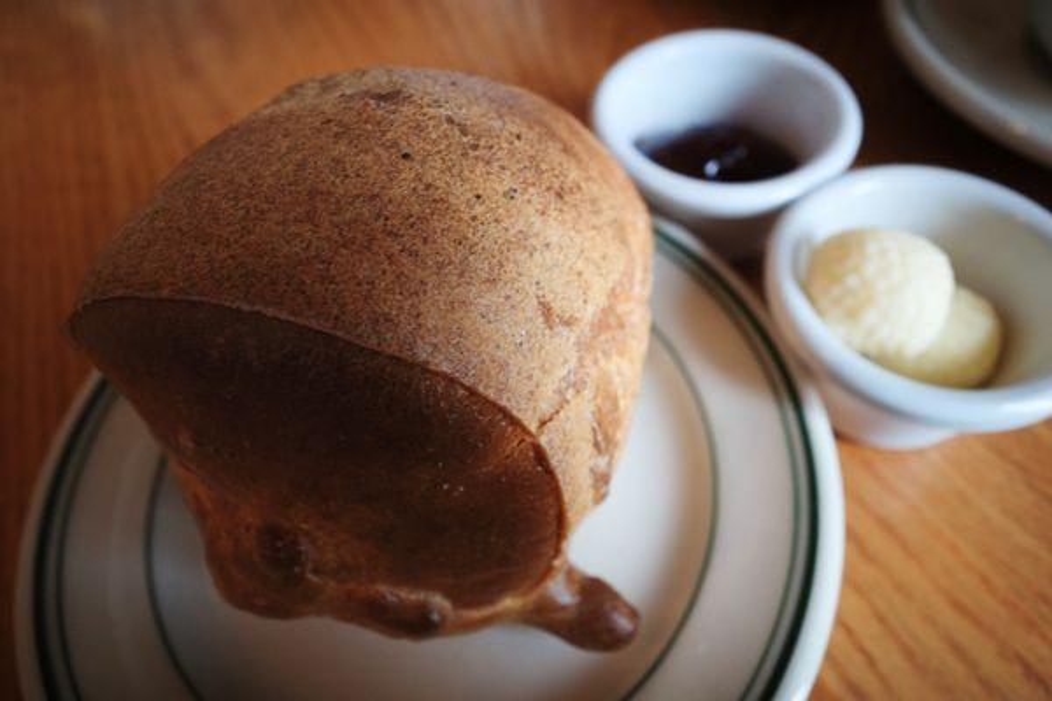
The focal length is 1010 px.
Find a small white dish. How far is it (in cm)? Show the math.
Position in the image: (740, 100)
Edges: (593, 107), (860, 139)
Size in pixels = √((860 − 593)² + (139 − 107)²) = 269 px
Physical size ≈ 6.9 cm
Distance = focal length × physical size / size in pixels = 1010 × 6.9 / 269 = 25.9 cm
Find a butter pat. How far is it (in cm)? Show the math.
Position in the image: (881, 291)
Edges: (810, 263), (947, 316)
Size in pixels = √((947 − 810)² + (316 − 263)²) = 147 px
Physical size ≈ 3.1 cm
Distance = focal length × physical size / size in pixels = 1010 × 3.1 / 147 = 21.3 cm
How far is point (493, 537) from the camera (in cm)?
17.3
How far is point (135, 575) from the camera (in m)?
0.20
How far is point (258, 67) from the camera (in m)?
0.31
